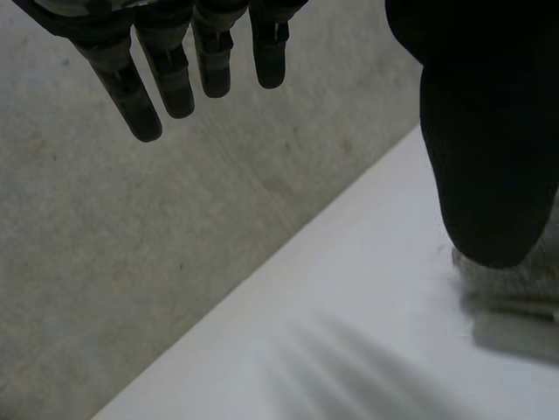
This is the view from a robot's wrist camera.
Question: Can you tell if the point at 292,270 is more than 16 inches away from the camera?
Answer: yes

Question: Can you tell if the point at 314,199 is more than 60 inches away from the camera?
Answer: no

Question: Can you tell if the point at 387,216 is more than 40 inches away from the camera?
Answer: no

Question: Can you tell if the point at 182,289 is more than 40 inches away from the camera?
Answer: no

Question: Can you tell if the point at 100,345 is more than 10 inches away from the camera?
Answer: yes

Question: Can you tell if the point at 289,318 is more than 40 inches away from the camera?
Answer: no

